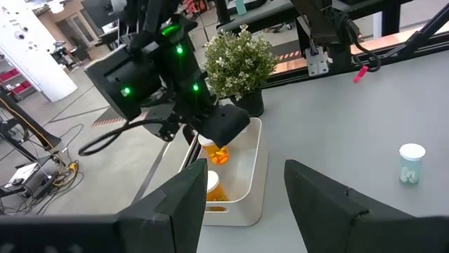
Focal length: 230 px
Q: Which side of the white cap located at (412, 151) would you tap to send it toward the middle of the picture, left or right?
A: right
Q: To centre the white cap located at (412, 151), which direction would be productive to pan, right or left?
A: right
